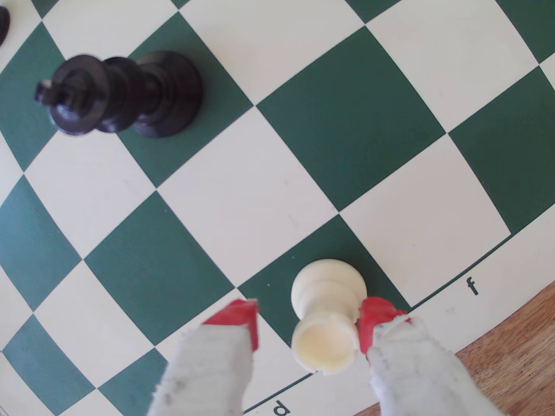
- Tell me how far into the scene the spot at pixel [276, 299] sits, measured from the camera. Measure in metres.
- Approx. 0.135m.
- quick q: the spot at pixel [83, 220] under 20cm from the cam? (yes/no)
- Yes.
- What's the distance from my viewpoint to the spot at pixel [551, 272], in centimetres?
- Approx. 12.5cm.
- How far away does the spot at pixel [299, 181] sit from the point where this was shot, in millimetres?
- Approx. 127mm.
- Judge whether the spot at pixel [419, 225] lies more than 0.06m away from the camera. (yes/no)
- Yes.
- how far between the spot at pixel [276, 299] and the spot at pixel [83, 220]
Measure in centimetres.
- Approx. 6.5cm.
